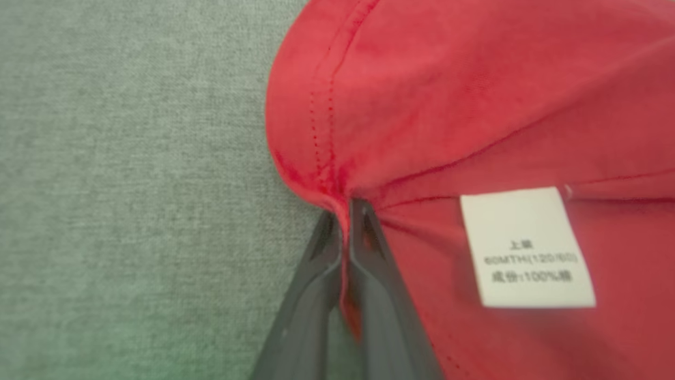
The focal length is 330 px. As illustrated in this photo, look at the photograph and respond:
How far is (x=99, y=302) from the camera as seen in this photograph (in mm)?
79

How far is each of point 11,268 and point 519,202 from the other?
5.46 inches

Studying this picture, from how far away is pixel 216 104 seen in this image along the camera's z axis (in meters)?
0.10

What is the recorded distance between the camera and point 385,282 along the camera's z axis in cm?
7.3

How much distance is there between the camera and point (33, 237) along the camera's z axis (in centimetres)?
8.3

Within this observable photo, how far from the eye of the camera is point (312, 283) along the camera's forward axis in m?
0.07

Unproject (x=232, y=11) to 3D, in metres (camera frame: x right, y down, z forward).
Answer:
(-0.038, -0.064, 0.119)

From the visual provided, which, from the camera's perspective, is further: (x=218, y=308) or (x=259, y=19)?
(x=259, y=19)

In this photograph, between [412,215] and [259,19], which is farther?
[259,19]

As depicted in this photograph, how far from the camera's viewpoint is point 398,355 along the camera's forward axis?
0.06 m

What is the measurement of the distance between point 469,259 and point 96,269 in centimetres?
9.9

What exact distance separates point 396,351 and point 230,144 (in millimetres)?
72

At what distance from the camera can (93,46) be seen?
10.7 cm

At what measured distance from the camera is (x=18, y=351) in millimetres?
73

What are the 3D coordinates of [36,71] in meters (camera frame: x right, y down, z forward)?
(-0.096, -0.038, 0.101)

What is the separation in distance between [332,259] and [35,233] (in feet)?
0.26

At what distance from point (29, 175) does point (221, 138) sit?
53 millimetres

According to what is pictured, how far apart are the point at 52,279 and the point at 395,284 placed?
0.281 ft

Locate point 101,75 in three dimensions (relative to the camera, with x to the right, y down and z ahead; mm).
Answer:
(-75, -36, 103)

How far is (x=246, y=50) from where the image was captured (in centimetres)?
11.2
